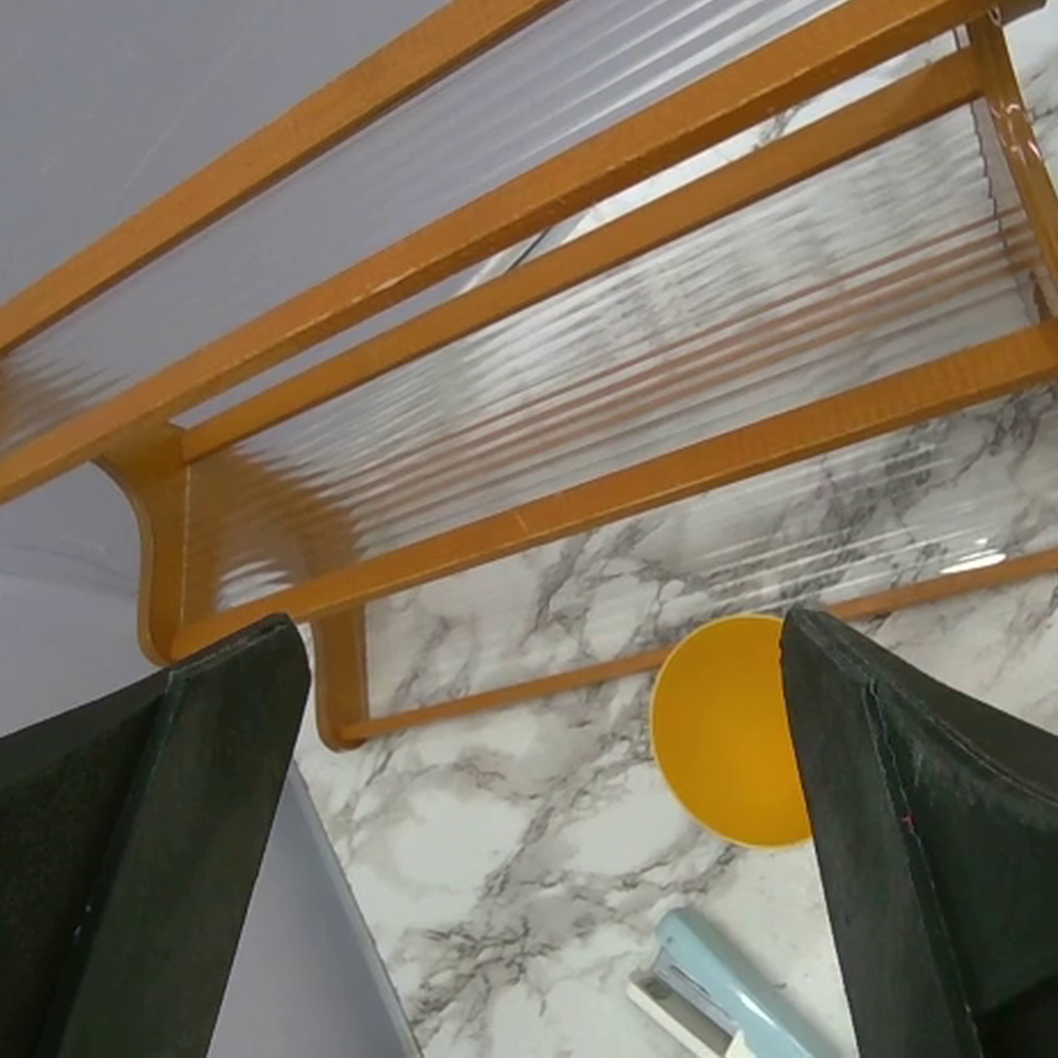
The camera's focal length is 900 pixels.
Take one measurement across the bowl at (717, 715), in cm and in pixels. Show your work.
Real span ≈ 8.0 cm
Edge pixels: (707, 624), (740, 844)
Span in the image = √((740 − 707)² + (844 − 624)²) = 222 px
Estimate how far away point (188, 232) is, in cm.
36.9
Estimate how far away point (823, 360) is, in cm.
52.5
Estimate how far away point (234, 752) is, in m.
0.12
